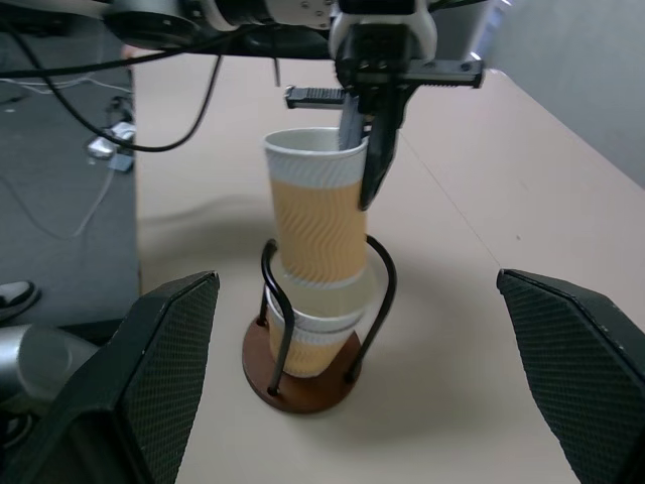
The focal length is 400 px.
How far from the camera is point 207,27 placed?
302 millimetres

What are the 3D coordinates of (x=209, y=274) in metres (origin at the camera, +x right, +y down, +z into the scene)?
(-0.027, 0.008, 0.099)

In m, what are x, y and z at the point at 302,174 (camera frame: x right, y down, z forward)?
(-0.007, -0.035, 0.205)

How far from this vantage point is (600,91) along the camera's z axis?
3.006 feet

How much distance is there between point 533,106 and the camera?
2.635 feet

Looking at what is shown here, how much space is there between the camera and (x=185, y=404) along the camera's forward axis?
0.256ft

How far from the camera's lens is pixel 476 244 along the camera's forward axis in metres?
0.477

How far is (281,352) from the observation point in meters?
0.261

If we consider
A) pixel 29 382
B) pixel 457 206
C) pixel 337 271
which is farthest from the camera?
pixel 457 206

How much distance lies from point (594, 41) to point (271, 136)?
1058 millimetres

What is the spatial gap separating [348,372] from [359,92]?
212 mm

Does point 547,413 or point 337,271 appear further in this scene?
point 337,271

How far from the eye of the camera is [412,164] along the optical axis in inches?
22.41

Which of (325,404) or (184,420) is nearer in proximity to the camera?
(184,420)

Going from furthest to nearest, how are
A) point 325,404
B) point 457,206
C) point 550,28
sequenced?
point 550,28 → point 457,206 → point 325,404

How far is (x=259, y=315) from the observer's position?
35.1 centimetres

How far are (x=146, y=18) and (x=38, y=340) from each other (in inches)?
13.45

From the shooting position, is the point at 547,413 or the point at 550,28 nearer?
the point at 547,413

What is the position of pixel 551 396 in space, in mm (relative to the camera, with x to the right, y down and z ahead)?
(48, 31, 80)

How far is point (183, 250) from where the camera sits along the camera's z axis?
0.392 meters

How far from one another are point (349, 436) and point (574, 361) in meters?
0.263

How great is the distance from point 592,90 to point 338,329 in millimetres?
1022
